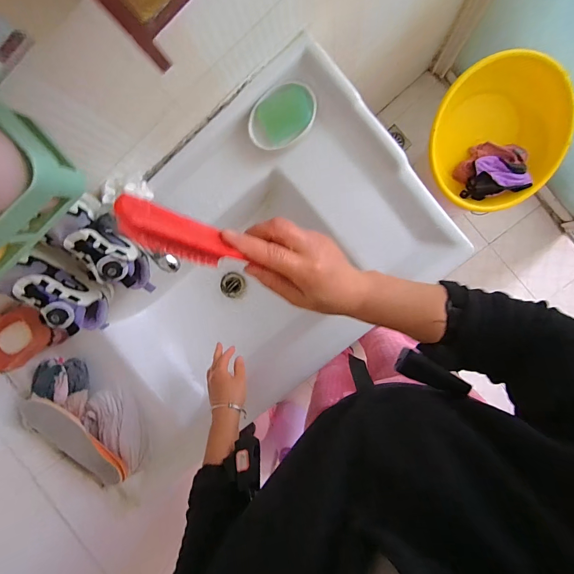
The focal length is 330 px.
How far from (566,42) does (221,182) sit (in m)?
1.190

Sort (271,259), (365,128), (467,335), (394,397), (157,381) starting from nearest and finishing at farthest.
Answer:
(271,259), (467,335), (394,397), (365,128), (157,381)

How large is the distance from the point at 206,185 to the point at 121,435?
1.675 feet

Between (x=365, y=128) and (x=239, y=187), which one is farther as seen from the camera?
(x=239, y=187)

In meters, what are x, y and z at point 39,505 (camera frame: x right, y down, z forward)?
(-0.417, 0.368, 0.551)

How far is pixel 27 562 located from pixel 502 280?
144.8 cm

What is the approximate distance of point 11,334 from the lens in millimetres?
640

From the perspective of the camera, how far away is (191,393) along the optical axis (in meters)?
0.725

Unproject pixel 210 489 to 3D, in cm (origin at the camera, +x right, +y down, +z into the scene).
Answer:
(-10.1, 27.0, 43.6)

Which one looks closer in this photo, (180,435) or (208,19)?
(208,19)

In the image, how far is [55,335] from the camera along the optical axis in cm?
63.6

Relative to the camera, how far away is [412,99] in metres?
1.263

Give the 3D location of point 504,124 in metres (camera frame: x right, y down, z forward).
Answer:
(0.594, -0.445, 0.896)

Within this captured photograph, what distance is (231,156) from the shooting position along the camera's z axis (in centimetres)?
59.3

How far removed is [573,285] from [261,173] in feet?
4.083

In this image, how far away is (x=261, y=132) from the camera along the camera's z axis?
557 mm

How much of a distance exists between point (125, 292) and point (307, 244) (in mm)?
506

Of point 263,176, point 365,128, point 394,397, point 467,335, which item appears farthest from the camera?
point 263,176

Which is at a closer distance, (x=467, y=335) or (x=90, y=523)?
(x=467, y=335)

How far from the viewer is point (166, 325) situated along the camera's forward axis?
0.711m

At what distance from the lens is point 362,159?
57.3 cm

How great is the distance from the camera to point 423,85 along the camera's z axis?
4.057 feet

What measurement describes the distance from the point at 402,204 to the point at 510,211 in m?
0.882
